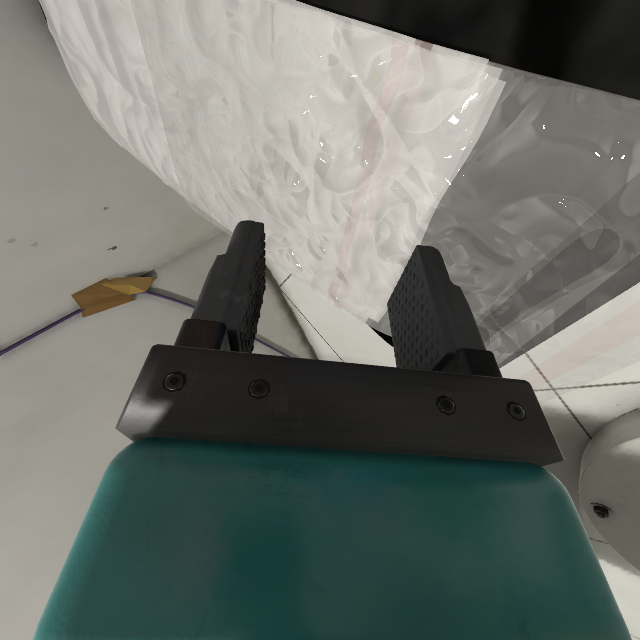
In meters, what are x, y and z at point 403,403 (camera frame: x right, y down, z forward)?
(0.019, 0.019, 0.066)

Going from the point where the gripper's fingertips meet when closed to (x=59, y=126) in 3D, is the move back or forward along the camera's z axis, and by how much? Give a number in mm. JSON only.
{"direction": "forward", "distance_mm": 148}

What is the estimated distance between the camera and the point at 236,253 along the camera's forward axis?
97 millimetres

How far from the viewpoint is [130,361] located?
0.502m

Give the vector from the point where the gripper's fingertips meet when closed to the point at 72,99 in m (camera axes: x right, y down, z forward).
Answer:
(-0.241, -0.185, 0.142)

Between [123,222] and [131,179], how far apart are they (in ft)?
0.216

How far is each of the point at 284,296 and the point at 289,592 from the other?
2.278ft

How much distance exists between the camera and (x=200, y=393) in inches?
2.37

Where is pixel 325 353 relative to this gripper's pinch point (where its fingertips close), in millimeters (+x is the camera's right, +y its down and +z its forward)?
(9, 114, 644)

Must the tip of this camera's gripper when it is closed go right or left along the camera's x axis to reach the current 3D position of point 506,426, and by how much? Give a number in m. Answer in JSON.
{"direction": "right", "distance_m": 0.037}

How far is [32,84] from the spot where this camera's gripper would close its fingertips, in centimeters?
32.8

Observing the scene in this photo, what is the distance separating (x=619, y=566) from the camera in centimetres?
57.7

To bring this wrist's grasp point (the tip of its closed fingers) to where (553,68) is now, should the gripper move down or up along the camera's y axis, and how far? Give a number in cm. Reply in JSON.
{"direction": "up", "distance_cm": 5.1}

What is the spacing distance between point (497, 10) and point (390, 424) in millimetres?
122

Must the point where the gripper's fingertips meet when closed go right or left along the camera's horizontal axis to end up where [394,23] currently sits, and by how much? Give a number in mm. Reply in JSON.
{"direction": "right", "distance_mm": 20}

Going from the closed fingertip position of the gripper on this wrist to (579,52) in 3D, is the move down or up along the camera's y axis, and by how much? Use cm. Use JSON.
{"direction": "up", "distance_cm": 5.2}

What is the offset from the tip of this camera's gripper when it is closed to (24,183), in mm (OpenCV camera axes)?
(-302, -113, 158)

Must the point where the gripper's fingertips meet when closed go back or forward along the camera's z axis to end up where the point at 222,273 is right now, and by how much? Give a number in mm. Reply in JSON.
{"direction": "back", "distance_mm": 39}

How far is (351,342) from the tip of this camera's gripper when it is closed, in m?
0.550

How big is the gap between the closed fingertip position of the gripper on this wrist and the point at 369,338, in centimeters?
50.6
